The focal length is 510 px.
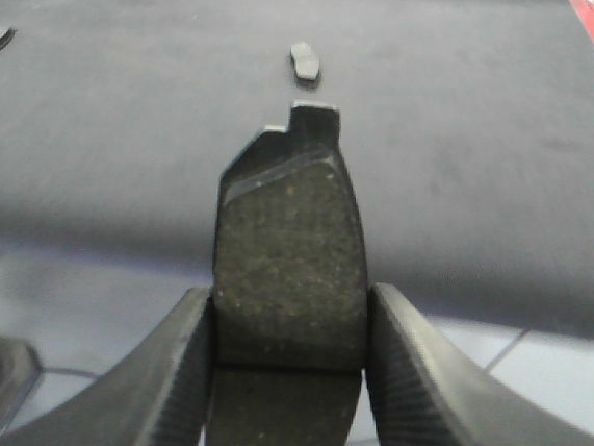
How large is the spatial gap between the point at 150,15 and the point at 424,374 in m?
0.860

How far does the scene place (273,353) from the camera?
12.3 cm

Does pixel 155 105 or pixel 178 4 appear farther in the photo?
pixel 178 4

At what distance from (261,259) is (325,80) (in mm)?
581

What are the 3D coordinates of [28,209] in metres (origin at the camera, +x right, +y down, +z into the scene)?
(-0.266, -0.013, 0.510)

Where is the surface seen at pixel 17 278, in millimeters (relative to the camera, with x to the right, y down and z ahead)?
(-839, 166, 1555)

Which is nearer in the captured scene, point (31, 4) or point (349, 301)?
point (349, 301)

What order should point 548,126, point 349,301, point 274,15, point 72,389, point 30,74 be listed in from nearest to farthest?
point 349,301 → point 548,126 → point 30,74 → point 274,15 → point 72,389

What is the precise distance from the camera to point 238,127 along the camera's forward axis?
58.8 centimetres

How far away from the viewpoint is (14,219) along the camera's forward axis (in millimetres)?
509

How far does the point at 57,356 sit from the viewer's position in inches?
53.89

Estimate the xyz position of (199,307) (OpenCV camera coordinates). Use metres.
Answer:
(-0.020, 0.017, 0.105)

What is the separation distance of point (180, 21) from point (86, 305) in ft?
3.225

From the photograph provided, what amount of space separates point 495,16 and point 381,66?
26.4 cm

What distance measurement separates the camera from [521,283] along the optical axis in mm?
445

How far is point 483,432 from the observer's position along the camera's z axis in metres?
0.066

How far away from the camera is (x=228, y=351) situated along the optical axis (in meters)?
0.123

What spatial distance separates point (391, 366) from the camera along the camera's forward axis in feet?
0.325

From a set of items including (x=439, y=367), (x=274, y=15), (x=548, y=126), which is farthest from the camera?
(x=274, y=15)

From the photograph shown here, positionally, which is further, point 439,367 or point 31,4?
point 31,4

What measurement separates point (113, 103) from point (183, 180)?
18.4 centimetres

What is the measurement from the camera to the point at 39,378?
52.09 inches

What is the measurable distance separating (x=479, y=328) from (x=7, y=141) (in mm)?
527
